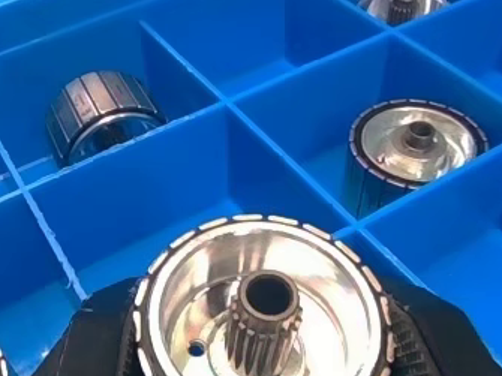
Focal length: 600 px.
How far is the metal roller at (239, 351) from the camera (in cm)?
7.9
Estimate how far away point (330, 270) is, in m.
0.086
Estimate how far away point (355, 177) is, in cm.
15.9
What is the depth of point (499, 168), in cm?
14.2
